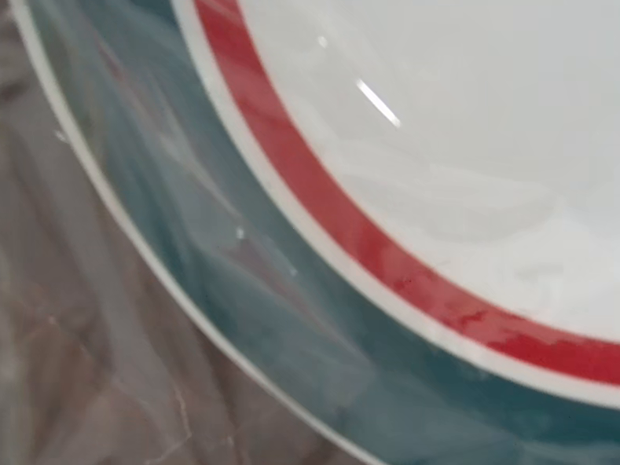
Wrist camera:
What is the depth value of the plastic wrap at (63, 425) (millimetres)? Answer: 92
Work out how far the plate at (619, 98) is from the plastic wrap at (63, 425). [millimetres] Answer: 100
How far do you reckon pixel (147, 233) is from pixel (425, 210) (millimetres)? Answer: 44
What's the camera's distance to the plate at (619, 98) (millimetres)? Answer: 70
